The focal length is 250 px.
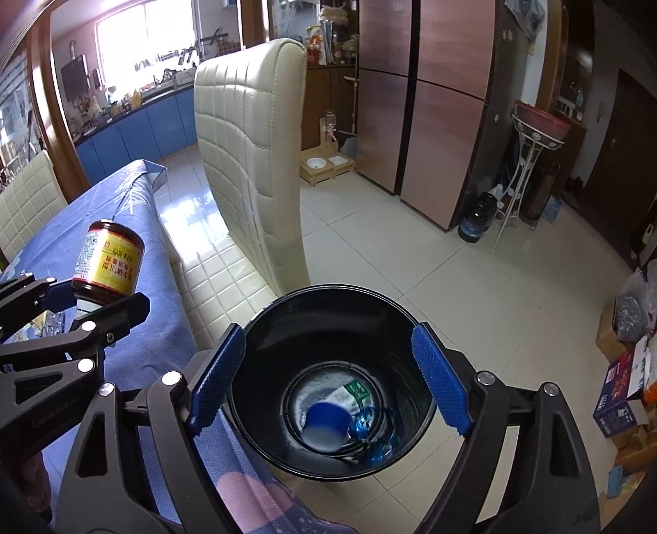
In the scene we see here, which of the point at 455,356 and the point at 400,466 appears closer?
the point at 455,356

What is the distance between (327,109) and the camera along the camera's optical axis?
1.585m

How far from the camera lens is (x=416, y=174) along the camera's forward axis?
4.358 feet

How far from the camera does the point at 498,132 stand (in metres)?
1.002

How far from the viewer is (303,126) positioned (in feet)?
5.207

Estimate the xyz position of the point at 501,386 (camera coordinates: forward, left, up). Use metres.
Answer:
(0.063, -0.058, -0.041)

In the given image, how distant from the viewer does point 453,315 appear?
1.019 meters

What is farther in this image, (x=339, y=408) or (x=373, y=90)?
(x=373, y=90)

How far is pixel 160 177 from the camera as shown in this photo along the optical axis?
0.581 meters

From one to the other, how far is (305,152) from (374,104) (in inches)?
25.61

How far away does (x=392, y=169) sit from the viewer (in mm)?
1467

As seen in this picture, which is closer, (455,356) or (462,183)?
(455,356)

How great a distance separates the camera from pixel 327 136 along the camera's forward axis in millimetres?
1719

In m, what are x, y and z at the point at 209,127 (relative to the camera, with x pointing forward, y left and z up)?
(0.417, 0.238, 0.274)

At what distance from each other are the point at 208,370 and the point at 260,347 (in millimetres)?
238

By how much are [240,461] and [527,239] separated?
1899 mm

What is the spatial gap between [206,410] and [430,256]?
1.320 meters
